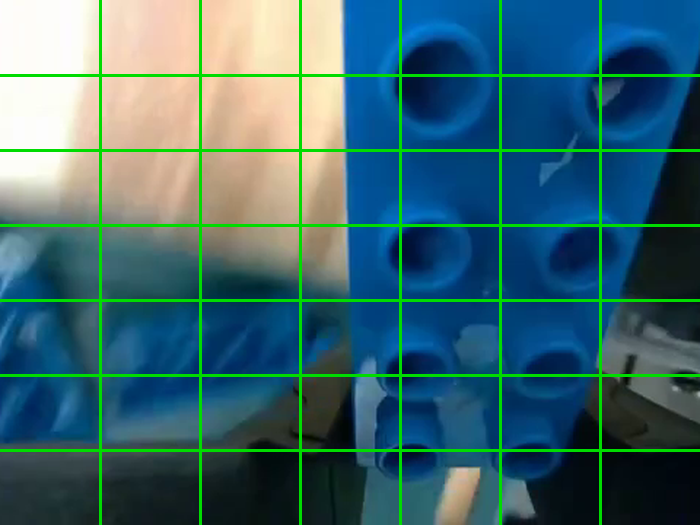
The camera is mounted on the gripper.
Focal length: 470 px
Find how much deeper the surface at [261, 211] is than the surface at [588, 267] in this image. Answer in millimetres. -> 139 millimeters.
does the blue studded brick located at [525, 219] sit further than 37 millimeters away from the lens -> Yes.
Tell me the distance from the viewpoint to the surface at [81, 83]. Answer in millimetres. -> 159 millimeters.
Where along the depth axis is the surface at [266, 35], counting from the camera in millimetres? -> 179 millimeters.
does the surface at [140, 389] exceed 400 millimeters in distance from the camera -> No.
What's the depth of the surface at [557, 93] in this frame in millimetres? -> 45 millimeters.
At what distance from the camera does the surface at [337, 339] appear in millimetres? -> 188 millimeters.
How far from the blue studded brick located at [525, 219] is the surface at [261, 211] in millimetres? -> 151 millimeters.
